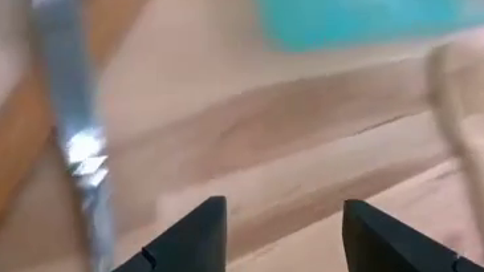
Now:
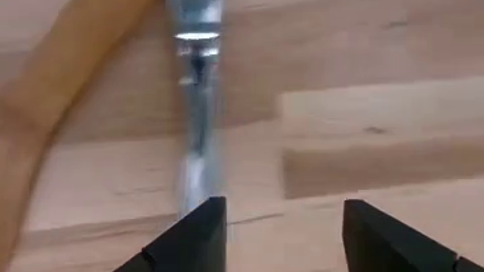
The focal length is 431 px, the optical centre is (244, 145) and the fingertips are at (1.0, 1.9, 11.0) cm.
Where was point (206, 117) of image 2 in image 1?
[105, 226]
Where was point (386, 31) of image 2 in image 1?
[222, 138]
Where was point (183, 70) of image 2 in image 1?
[81, 193]
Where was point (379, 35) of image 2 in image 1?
[219, 141]
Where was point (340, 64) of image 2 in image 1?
[195, 167]
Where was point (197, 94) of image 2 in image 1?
[97, 208]
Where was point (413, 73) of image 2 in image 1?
[246, 163]
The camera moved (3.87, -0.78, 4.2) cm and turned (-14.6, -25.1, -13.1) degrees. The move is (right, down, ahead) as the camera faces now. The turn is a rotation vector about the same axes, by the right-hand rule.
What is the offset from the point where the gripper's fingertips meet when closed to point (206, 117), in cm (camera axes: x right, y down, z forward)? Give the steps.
In image 1: (105, 226)
Lens distortion: small
Without the rotation = (105, 226) rotated by (14.6, 25.1, 13.1) degrees = (297, 103)
Disparity in x = 297 - 206 = 91 px
Pixels from centre = 297 - 244 = 53 px
Depth = (focal length * move right - pixels from centre * move ahead) / disparity = (431 * 3.87 - 53 * 4.2) / 91 = (1667.97 - 222.6) / 91 = 1445.37 / 91 = 15.9 cm
Right of the camera = (x - centre x) * depth / focal length = (206 - 244) * 15.9 / 431 = -1.4 cm
Down from the camera = (y - centre y) * depth / focal length = (117 - 145) * 15.9 / 431 = -1.0 cm
Offset = (right, down, depth) - fingertips = (-1.4, -1.0, 15.9) - (1.0, 1.9, 11.0) = (-2.4, -2.9, 4.9) cm
Is that point where the fingertips would close? no
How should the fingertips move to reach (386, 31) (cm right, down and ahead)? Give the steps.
In image 1: (222, 138)
Lens distortion: small
Without the rotation = (222, 138) rotated by (14.6, 25.1, 13.1) degrees = (439, 37)
Disparity in x = 439 - 386 = 53 px
Pixels from centre = 439 - 244 = 195 px
Depth = (focal length * move right - pixels from centre * move ahead) / disparity = (431 * 3.87 - 195 * 4.2) / 53 = (1667.97 - 819) / 53 = 848.97 / 53 = 16.0 cm
Right of the camera = (x - centre x) * depth / focal length = (386 - 244) * 16.0 / 431 = 5.3 cm
Down from the camera = (y - centre y) * depth / focal length = (31 - 145) * 16.0 / 431 = -4.2 cm
Offset = (right, down, depth) - fingertips = (5.3, -4.2, 16.0) - (1.0, 1.9, 11.0) = (4.3, -6.1, 5.0) cm
Is that point where the fingertips would close? no
